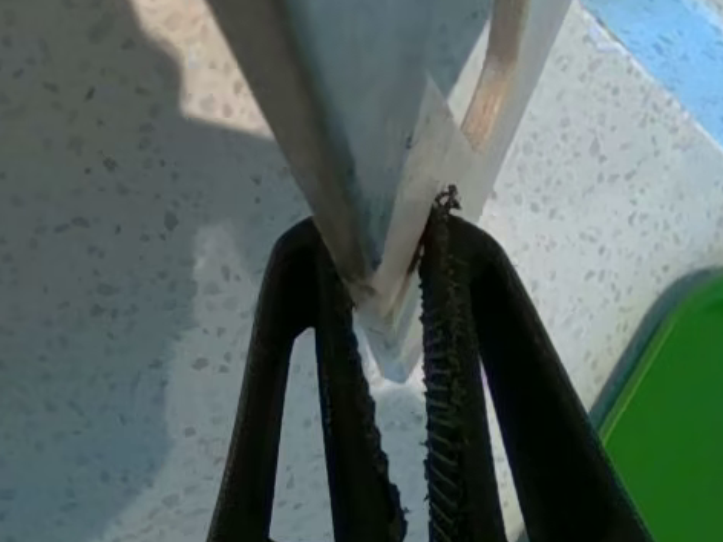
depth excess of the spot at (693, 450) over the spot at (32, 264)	140 mm
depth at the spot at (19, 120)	204 mm
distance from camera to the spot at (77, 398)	229 mm
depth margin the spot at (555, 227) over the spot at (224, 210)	58 mm
